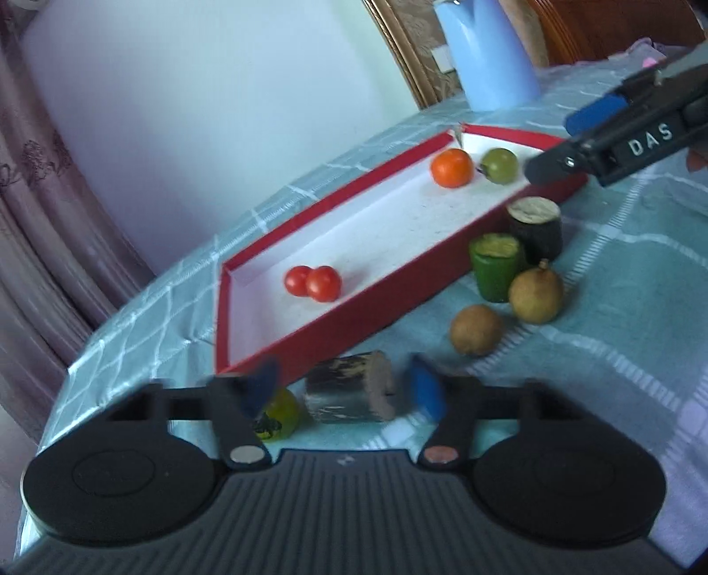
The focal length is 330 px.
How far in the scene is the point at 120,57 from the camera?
782 millimetres

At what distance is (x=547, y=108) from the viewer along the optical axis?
38.1cm

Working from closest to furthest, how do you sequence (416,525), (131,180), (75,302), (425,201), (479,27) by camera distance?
(416,525), (425,201), (479,27), (75,302), (131,180)

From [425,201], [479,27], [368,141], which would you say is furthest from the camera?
[368,141]

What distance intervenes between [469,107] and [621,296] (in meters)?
0.548

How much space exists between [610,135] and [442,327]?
0.450 feet

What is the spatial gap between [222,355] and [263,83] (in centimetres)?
106.1

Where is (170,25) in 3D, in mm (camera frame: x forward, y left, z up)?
(775, 615, 898)

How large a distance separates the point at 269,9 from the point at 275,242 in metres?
1.017

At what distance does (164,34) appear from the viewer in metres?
0.788

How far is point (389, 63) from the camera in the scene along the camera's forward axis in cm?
96.5

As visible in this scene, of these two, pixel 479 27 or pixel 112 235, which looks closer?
pixel 479 27

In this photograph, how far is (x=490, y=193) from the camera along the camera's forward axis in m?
0.264

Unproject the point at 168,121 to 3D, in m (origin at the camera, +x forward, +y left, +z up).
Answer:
(0.956, 0.628, 0.565)

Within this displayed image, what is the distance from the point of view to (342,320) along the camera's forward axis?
0.608 ft

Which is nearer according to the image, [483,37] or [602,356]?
[602,356]

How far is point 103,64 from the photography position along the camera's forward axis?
773 millimetres

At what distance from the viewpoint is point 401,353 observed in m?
0.179

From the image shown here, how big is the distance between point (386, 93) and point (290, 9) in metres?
0.469

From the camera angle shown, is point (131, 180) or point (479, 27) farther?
point (131, 180)

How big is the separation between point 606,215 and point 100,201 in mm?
1464

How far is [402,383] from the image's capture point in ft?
0.529

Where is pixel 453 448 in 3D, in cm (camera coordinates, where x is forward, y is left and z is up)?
(6.2, -2.3, -3.6)
